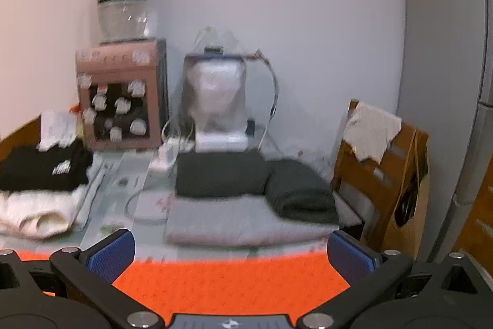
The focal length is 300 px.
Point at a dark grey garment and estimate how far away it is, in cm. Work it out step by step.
Pixel: (209, 174)
Endpoints: (177, 176), (269, 172)
Size in the image = sqrt((269 - 177)^2 + (176 - 172)^2) = 92 px
Physical size: about 19.0 cm
Distance from the camera = focal length * physical size / size in the image = 300 * 19.0 / 92 = 62.0 cm
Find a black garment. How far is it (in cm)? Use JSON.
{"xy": [298, 194], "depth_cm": 55.1}
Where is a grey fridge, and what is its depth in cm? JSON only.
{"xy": [475, 49], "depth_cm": 69.4}
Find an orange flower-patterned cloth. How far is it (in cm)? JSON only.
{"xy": [293, 285], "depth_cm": 43.8}
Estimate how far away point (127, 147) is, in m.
0.917
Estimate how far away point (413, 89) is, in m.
1.074
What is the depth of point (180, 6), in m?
0.956
